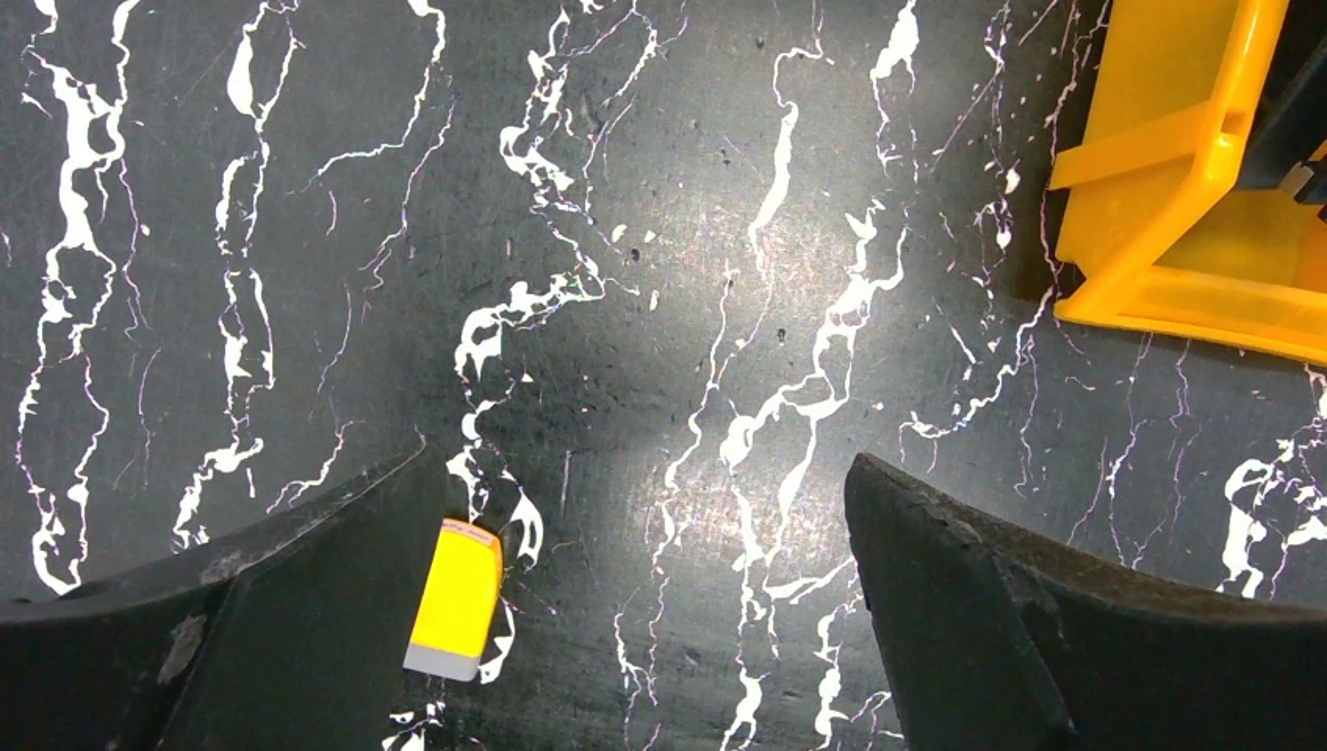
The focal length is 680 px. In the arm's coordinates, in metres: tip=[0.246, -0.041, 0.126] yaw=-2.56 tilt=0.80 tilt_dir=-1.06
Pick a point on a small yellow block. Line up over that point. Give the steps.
Small yellow block: pixel (462, 585)
Going straight down, the gripper lands at: (625, 405)
Offset right in the image ~ -0.060 m
Offset up in the image ~ -0.062 m
Image right, in the arm's axes = (cos(yaw), sin(yaw)) = (cos(-2.56), sin(-2.56)) = (-0.836, -0.549)
Image up, in the arm's axes = (-sin(yaw), cos(yaw)) = (0.549, -0.836)
Move = offset right * image right + offset up * image up = -0.060 * (-0.836, -0.549) + (-0.062) * (0.549, -0.836) = (0.016, 0.085) m
Target = tip + move = (0.246, -0.041) + (0.016, 0.085) = (0.262, 0.044) m
Distance to move = sqrt(0.016**2 + 0.085**2) = 0.086 m
Lined up before moving (within 0.02 m)? 0.086 >= 0.02, so no
